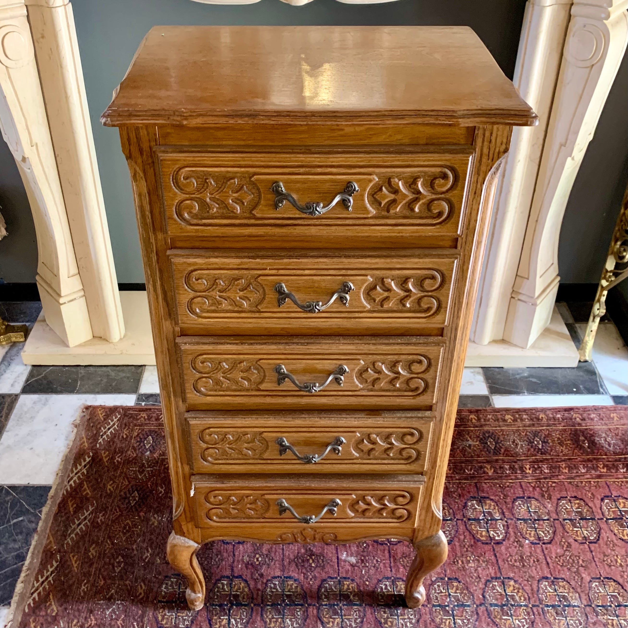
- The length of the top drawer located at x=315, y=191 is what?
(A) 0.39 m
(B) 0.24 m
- A
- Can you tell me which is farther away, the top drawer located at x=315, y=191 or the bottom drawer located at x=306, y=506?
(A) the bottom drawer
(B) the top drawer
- A
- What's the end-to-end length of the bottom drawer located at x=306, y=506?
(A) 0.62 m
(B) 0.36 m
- B
